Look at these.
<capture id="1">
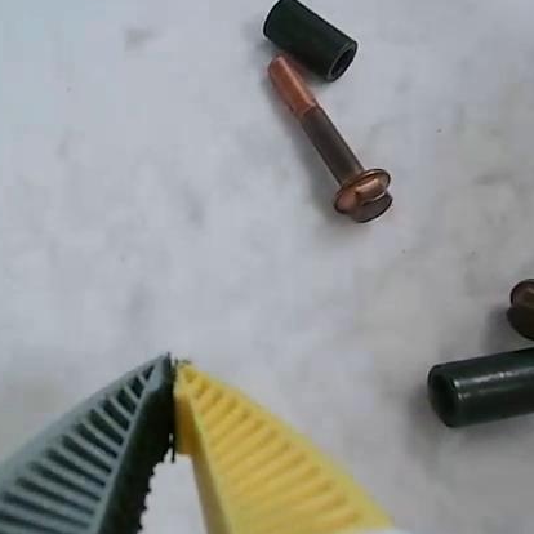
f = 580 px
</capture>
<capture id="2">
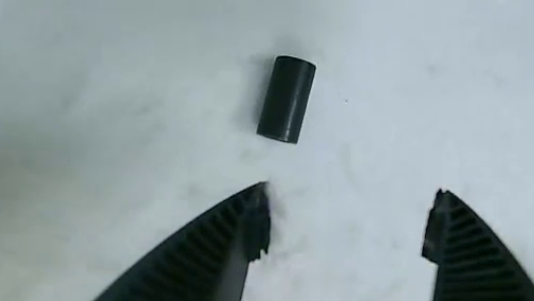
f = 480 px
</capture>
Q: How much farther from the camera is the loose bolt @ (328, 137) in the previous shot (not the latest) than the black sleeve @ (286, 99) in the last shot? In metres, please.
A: 0.034 m
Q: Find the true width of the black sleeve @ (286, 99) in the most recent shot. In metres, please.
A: 0.017 m
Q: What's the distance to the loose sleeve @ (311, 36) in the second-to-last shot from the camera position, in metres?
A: 0.239 m
